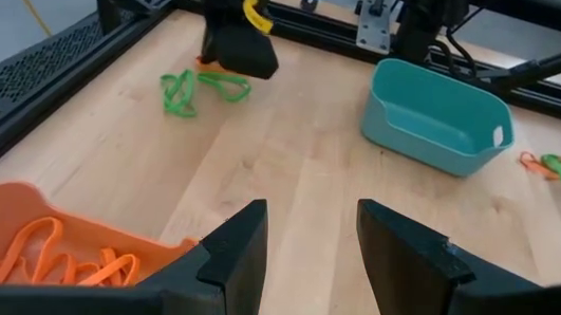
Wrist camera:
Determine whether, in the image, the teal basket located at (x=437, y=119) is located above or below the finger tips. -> above
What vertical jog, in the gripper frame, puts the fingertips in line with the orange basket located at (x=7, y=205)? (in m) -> 0.046 down
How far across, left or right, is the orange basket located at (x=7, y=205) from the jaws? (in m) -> 0.186 left
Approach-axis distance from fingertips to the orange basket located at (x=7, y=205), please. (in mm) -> 97
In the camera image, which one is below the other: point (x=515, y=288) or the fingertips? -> point (x=515, y=288)
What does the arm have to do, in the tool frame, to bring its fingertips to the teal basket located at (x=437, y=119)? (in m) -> 0.187 right, 0.044 down, 0.330 forward
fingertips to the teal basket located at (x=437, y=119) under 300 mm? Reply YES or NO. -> NO
